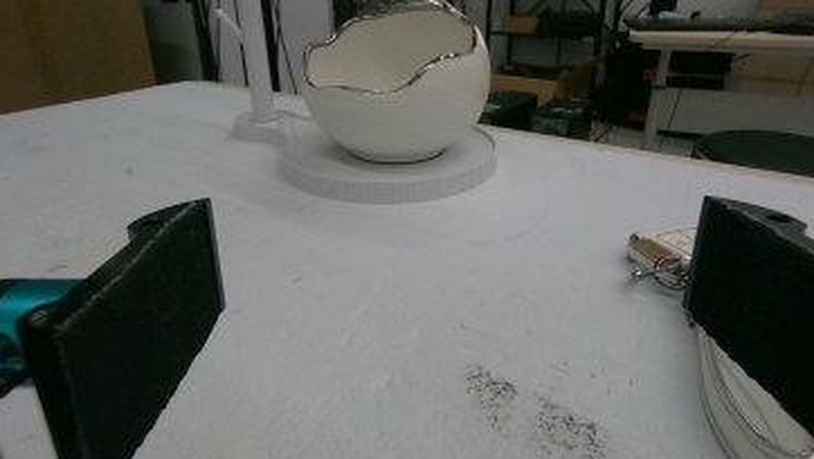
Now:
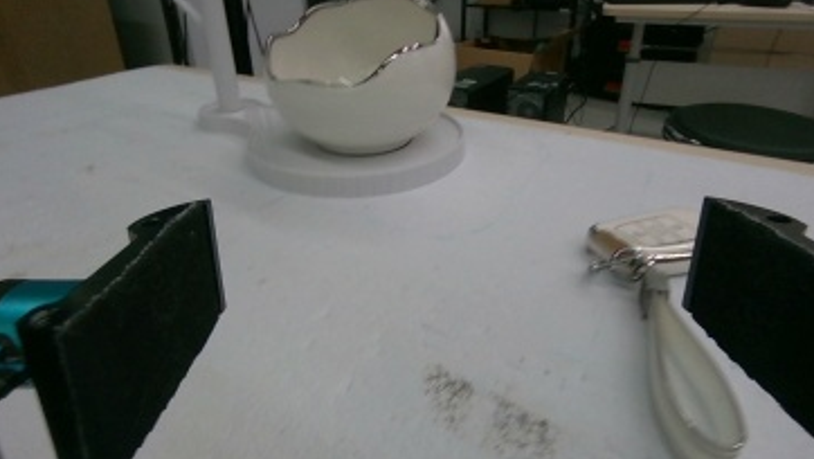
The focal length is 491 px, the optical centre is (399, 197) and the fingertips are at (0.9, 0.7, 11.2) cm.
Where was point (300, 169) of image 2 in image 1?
[334, 175]
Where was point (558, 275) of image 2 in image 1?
[599, 282]
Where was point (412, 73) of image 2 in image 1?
[447, 81]
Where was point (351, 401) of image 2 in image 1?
[392, 397]
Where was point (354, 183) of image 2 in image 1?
[388, 189]
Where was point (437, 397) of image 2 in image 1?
[479, 396]
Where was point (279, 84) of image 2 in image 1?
[317, 90]
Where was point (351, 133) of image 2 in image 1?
[386, 141]
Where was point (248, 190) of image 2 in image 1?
[282, 194]
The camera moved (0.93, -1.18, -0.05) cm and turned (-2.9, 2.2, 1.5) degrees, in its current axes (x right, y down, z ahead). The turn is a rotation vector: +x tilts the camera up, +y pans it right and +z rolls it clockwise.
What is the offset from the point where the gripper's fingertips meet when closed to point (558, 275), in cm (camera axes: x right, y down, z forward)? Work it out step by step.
Match in image 1: (599, 282)
Lens distortion: small
With the camera's turn undone = (599, 282) rotated by (2.9, -2.2, -1.5) degrees = (578, 251)
Shift in y = 251 - 275 = -24 px
Pixels from centre = 251 - 197 = 54 px
Depth = (focal length * move down - pixels from centre * move ahead) / shift = (491 * (-1.18) - 54 * (-0.05)) / (-24) = (-579.38 - (-2.7)) / (-24) = -576.68 / (-24) = 24.0 cm
Right of the camera = (x - centre x) * depth / focal length = (558 - 399) * 24.0 / 491 = 7.8 cm
Down from the camera = (y - centre y) * depth / focal length = (275 - 197) * 24.0 / 491 = 3.8 cm
Offset = (right, down, depth) - fingertips = (7.8, 3.8, 24.0) - (0.9, 0.7, 11.2) = (6.9, 3.1, 12.8) cm
Would closing now pinch that exact spot? no
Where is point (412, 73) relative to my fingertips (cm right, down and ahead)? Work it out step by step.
Match in image 1: (447, 81)
Lens distortion: small
With the camera's turn undone = (447, 81) rotated by (2.9, -2.2, -1.5) degrees = (425, 54)
Shift in y = 54 - 73 = -19 px
Pixels from centre = 54 - 197 = -143 px
Depth = (focal length * move down - pixels from centre * move ahead) / shift = (491 * (-1.18) - (-143) * (-0.05)) / (-19) = (-579.38 - 7.15) / (-19) = -586.53 / (-19) = 30.9 cm
Right of the camera = (x - centre x) * depth / focal length = (412 - 399) * 30.9 / 491 = 0.8 cm
Down from the camera = (y - centre y) * depth / focal length = (73 - 197) * 30.9 / 491 = -7.8 cm
Offset = (right, down, depth) - fingertips = (0.8, -7.8, 30.9) - (0.9, 0.7, 11.2) = (-0.1, -8.5, 19.7) cm
Would closing now pinch that exact spot? no
